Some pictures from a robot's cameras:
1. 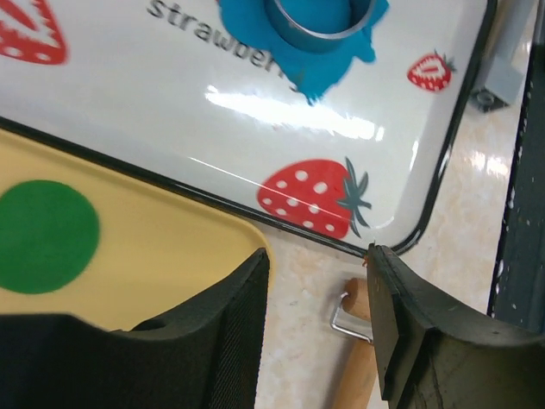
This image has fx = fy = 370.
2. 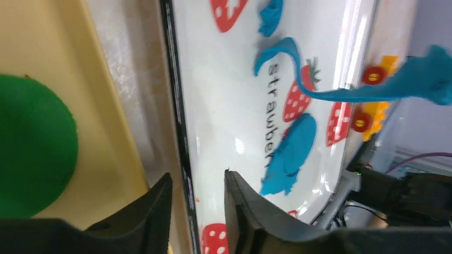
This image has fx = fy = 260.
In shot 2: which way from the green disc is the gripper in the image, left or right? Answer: right
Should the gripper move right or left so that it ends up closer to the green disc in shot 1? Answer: left
